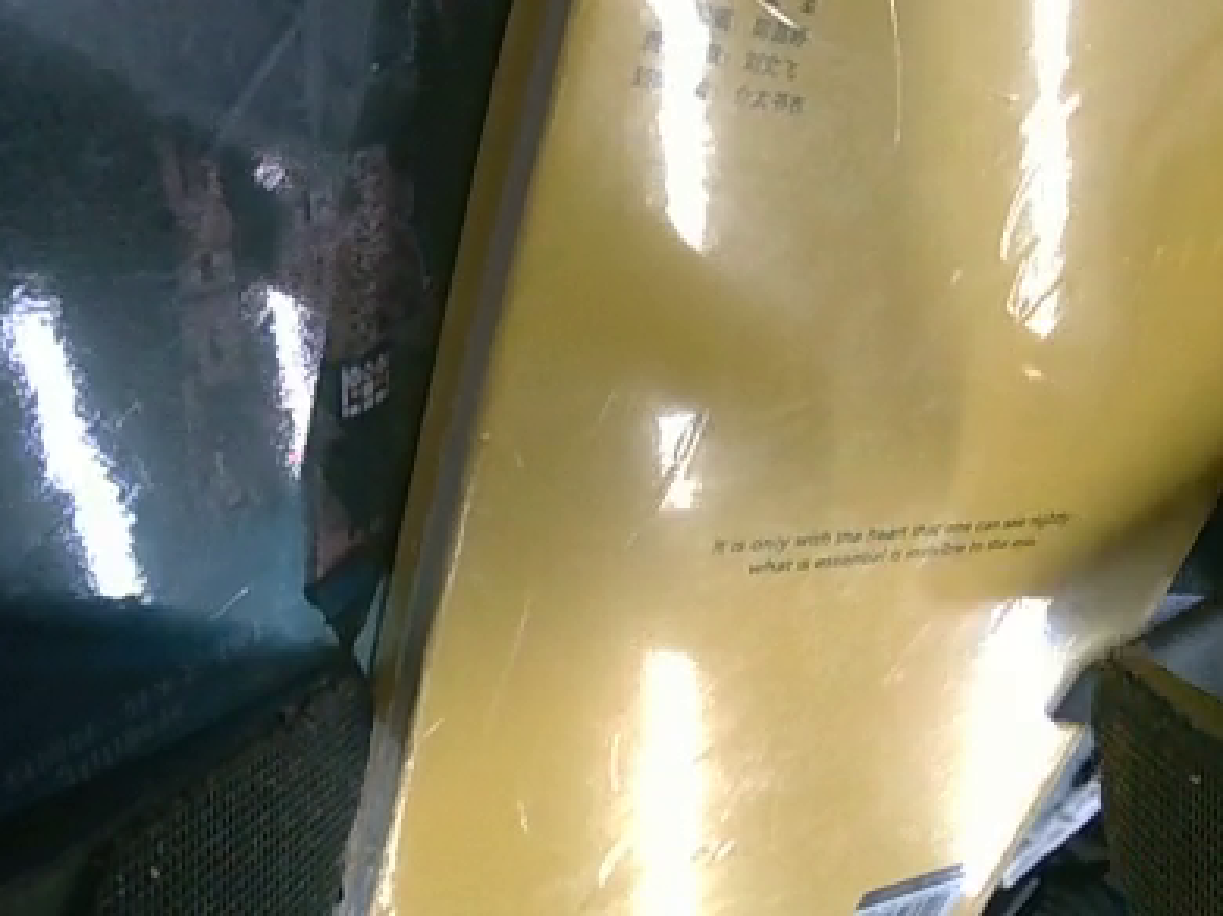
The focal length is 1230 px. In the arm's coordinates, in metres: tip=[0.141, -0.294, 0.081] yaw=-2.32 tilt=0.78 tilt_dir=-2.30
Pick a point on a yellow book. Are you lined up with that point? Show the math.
Yellow book: pixel (942, 161)
Going straight down, the gripper lands at: (649, 620)
Gap right in the picture ≈ 0.045 m
Gap up in the picture ≈ 0.047 m
Picture right, in the arm's axes = (cos(yaw), sin(yaw)) = (cos(-2.32), sin(-2.32)) = (-0.681, -0.732)
Picture up, in the arm's axes = (-sin(yaw), cos(yaw)) = (0.732, -0.681)
Move = gap right × picture right + gap up × picture up = 0.045 × (-0.681, -0.732) + 0.047 × (0.732, -0.681) = (0.004, -0.065) m
New position = tip + move = (0.141, -0.294) + (0.004, -0.065) = (0.145, -0.359) m
Distance to move = √(0.004² + (-0.065)²) = 0.065 m
Lined up (within 0.02 m)? 0.065 ≥ 0.02, so no
